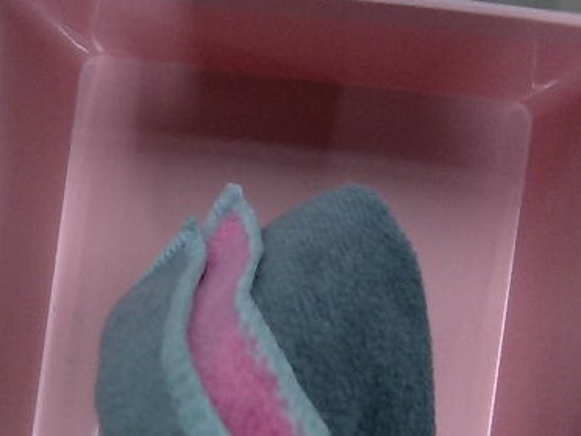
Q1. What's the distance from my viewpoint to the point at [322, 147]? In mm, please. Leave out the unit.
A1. 361

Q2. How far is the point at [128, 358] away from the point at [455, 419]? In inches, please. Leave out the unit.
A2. 9.0

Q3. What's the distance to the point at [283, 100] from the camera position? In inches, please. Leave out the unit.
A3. 14.2

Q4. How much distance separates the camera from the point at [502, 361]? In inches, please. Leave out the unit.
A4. 14.1

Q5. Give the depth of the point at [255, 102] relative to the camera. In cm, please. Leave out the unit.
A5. 36.1

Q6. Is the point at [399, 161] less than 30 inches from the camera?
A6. yes

